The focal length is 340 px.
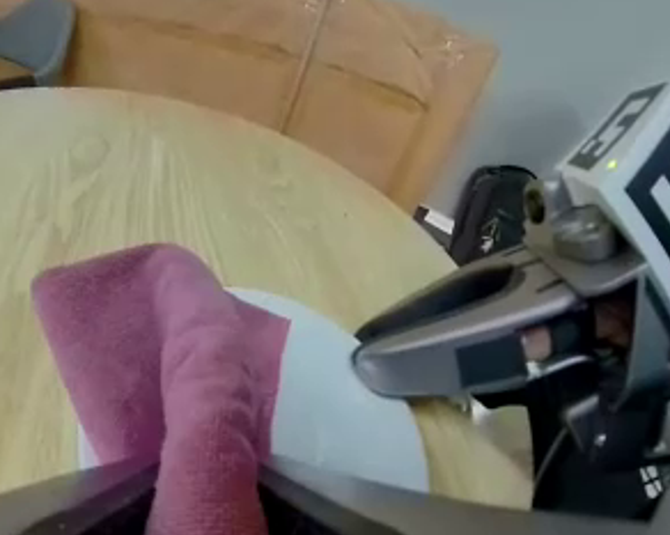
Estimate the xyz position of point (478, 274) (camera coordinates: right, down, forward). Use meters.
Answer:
(0.083, 0.004, 0.209)

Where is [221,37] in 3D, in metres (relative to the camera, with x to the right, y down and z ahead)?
(-0.257, -0.620, 0.795)

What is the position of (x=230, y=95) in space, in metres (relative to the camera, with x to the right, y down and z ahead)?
(-0.259, -0.482, 0.872)

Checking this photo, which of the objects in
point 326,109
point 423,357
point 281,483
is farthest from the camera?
point 326,109

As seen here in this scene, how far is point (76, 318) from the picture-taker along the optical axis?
106 millimetres

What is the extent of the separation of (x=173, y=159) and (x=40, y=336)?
22.8 centimetres

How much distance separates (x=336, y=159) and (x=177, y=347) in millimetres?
894

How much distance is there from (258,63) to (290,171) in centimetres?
61.7

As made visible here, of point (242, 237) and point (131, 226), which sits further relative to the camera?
point (242, 237)

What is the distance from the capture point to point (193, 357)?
0.105 meters

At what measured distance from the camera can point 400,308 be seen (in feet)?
0.706

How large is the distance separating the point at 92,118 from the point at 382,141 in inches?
29.02

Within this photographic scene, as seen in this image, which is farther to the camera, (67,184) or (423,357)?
(67,184)

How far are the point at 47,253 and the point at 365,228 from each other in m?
0.294

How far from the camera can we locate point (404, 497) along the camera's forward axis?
0.250ft

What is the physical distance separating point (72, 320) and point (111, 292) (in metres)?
0.020

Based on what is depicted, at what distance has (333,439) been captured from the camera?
16.1 cm

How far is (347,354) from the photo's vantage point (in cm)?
20.1

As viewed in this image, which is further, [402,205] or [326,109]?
[402,205]

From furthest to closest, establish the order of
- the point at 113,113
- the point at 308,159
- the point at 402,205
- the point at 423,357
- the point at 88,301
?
1. the point at 402,205
2. the point at 308,159
3. the point at 113,113
4. the point at 423,357
5. the point at 88,301

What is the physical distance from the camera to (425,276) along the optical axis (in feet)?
1.158

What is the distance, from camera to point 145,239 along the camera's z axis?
0.198 metres

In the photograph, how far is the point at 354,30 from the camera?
78.2 centimetres
